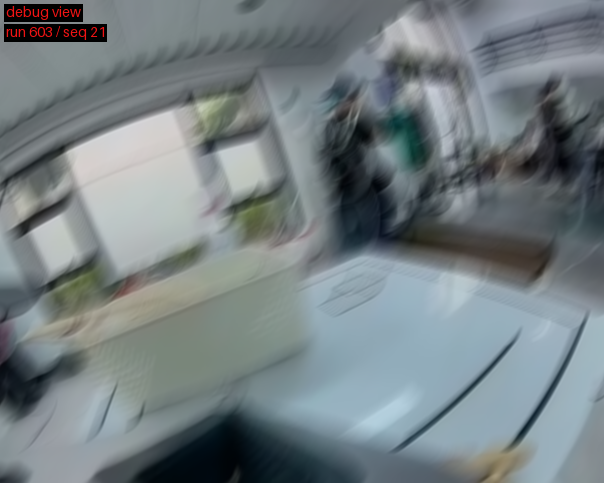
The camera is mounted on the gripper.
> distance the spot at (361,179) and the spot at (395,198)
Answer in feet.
2.8
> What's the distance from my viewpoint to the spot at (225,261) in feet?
1.6
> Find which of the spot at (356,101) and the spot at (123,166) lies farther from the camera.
spot at (123,166)
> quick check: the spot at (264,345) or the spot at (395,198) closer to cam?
spot at (264,345)
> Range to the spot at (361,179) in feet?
5.6
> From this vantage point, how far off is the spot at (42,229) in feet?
6.0
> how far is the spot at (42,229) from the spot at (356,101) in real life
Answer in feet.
11.8
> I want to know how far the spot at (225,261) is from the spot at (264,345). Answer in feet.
0.8
